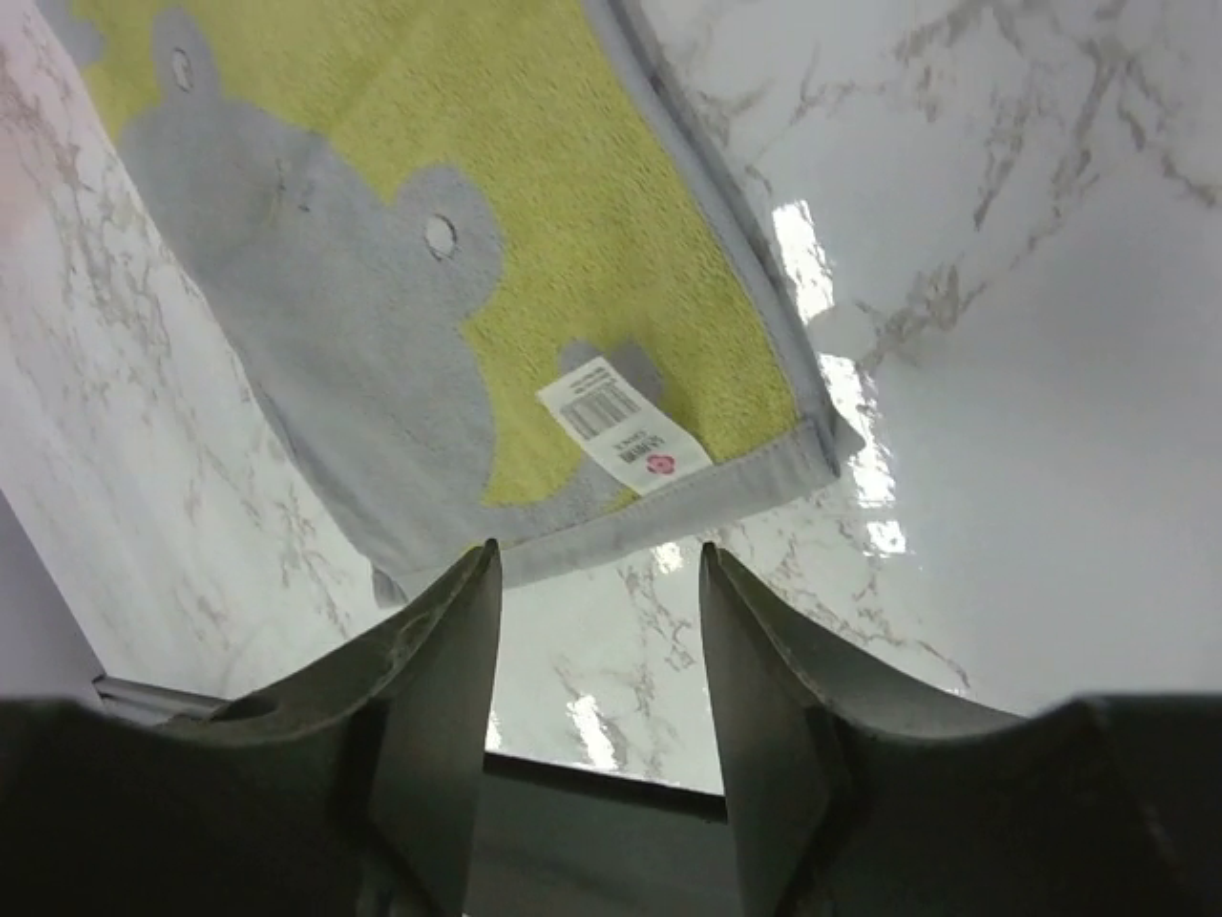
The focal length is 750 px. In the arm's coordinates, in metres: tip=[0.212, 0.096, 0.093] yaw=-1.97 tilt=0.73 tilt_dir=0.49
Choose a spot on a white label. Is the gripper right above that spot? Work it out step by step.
White label: pixel (613, 421)
Spot straight below the gripper: (760, 438)
Error right in the picture ~ -0.049 m
Error up in the picture ~ -0.005 m, after correcting for the viewing angle (in raw pixels, the point is above the landing spot)
Picture right, in the arm's axes = (cos(yaw), sin(yaw)) = (cos(-1.97), sin(-1.97)) = (-0.389, -0.921)
Picture up, in the arm's axes = (-sin(yaw), cos(yaw)) = (0.921, -0.389)
Move = error right * picture right + error up * picture up = -0.049 * (-0.389, -0.921) + (-0.005) * (0.921, -0.389) = (0.014, 0.047) m
Target = tip + move = (0.212, 0.096) + (0.014, 0.047) = (0.226, 0.143) m
Length of the move = sqrt(0.014**2 + 0.047**2) = 0.049 m
Lined up (within 0.02 m)? 0.049 >= 0.02, so no
